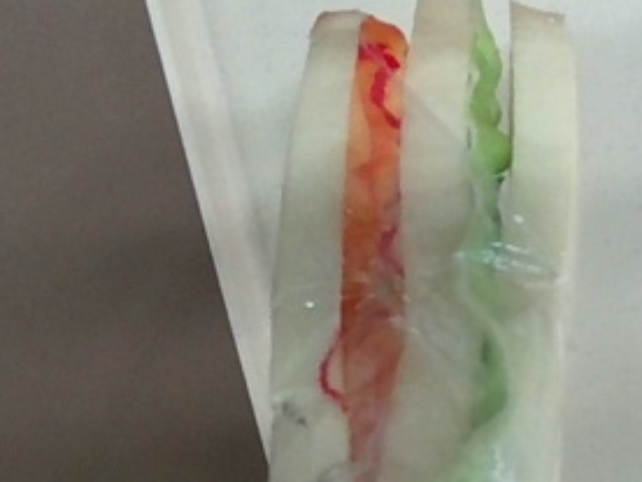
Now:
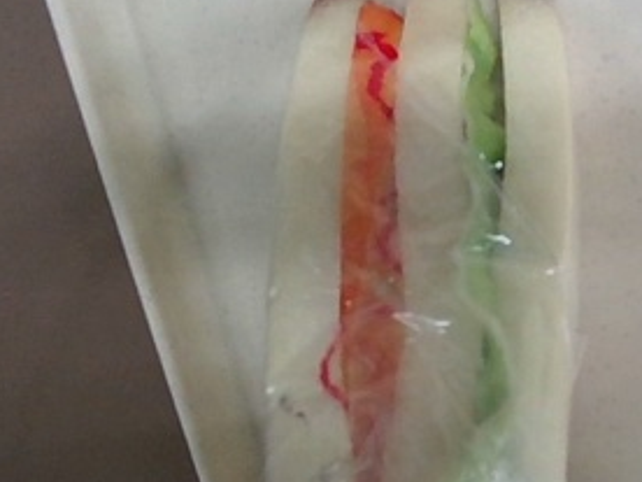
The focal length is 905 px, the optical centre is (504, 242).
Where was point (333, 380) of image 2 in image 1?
moved
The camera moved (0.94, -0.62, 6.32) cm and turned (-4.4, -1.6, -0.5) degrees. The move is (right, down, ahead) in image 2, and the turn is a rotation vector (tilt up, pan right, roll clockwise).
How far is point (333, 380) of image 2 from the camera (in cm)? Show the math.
Match in image 1: it moved, so can't triangulate
Depth by eye ~ 11.2 cm
